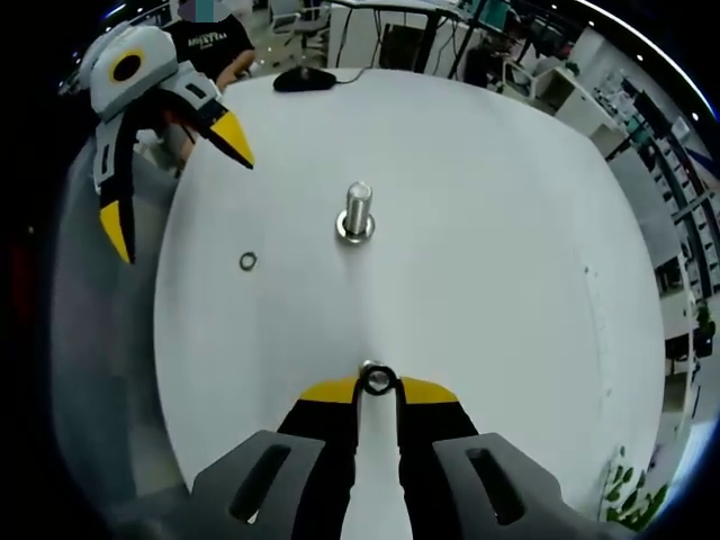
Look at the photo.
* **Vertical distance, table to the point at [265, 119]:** 0.0 centimeters.
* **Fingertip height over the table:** 6.6 centimeters.
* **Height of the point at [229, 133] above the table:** 10.5 centimeters.
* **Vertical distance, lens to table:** 20.3 centimeters.
